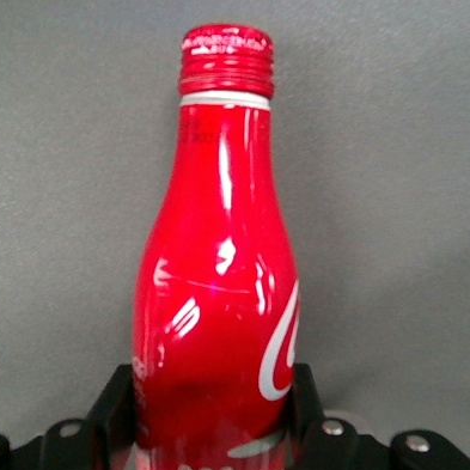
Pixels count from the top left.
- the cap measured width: 17 mm
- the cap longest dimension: 24 mm
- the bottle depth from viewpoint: 115 mm
